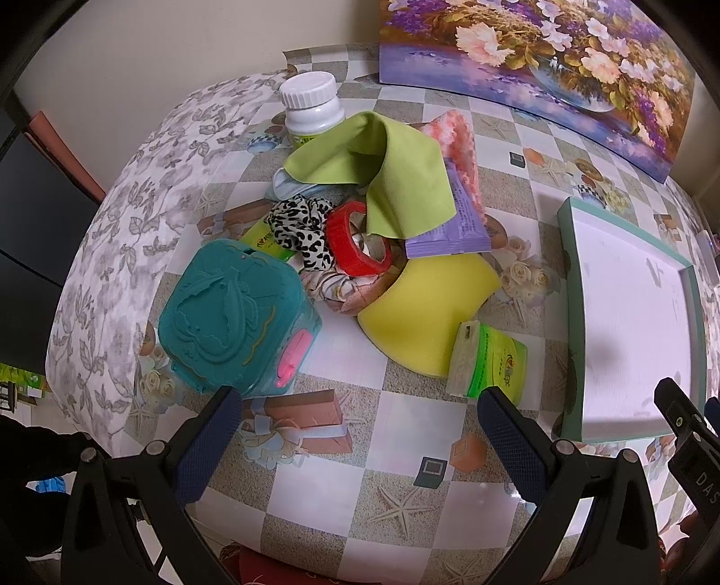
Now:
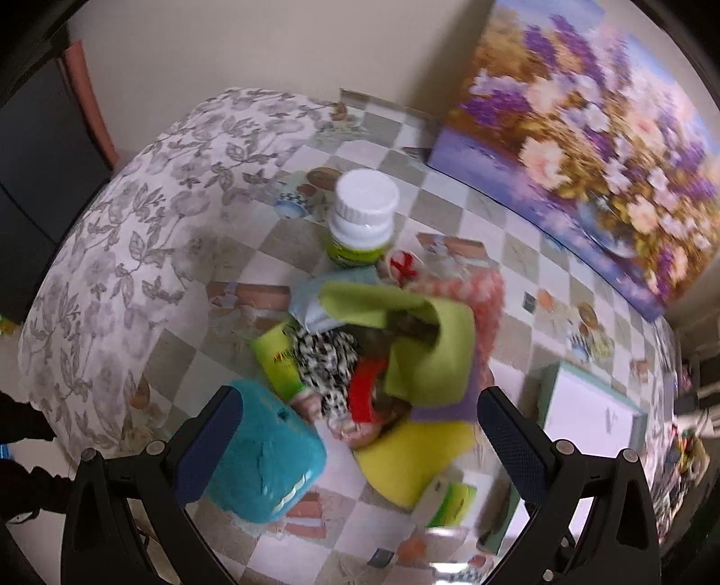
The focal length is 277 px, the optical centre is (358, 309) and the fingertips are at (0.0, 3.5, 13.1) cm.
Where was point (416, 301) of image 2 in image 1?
[360, 119]
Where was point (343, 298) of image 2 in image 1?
[301, 155]
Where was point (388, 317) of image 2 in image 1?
[353, 166]
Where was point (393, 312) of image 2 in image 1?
[355, 155]
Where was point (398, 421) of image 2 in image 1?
[400, 274]
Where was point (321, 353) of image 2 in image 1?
[292, 206]
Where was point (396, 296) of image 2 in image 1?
[343, 127]
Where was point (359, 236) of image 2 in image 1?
[313, 120]
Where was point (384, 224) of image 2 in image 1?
[331, 102]
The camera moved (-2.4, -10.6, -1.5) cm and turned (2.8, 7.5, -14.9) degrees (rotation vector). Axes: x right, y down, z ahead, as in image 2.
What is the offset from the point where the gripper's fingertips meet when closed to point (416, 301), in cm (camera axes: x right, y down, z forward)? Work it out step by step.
In image 1: (360, 119)
Lens distortion: too large to triangulate
Depth ~ 16.6 cm
Right of the camera = (x - centre x) * depth / focal length = (416 - 358) * 16.6 / 277 = 3.5 cm
Down from the camera = (y - centre y) * depth / focal length = (301 - 309) * 16.6 / 277 = -0.5 cm
From the fingertips = (right, down, depth) - fingertips = (3.5, -0.5, 16.6) - (0.0, 3.5, 13.1) = (3.5, -4.0, 3.5) cm
Between the fingers? no
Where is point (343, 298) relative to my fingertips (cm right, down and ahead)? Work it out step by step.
In image 1: (301, 155)
Lens distortion: too large to triangulate
Depth ~ 19.2 cm
Right of the camera = (x - centre x) * depth / focal length = (343 - 358) * 19.2 / 277 = -1.0 cm
Down from the camera = (y - centre y) * depth / focal length = (298 - 309) * 19.2 / 277 = -0.8 cm
From the fingertips = (right, down, depth) - fingertips = (-1.0, -0.8, 19.2) - (0.0, 3.5, 13.1) = (-1.0, -4.3, 6.1) cm
Between the fingers? no
